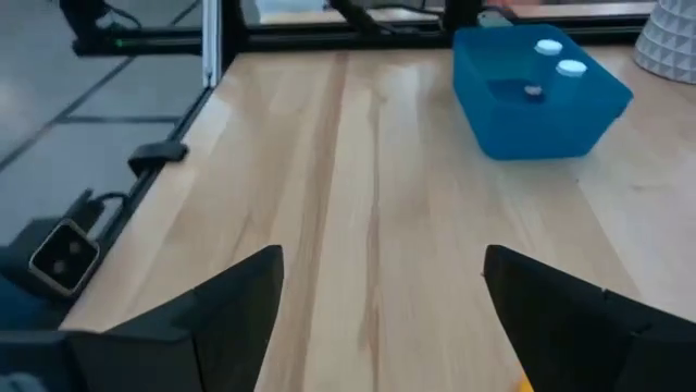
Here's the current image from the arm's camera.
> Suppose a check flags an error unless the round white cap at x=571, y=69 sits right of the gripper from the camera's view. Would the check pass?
yes
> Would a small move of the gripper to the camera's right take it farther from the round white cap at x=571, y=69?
no
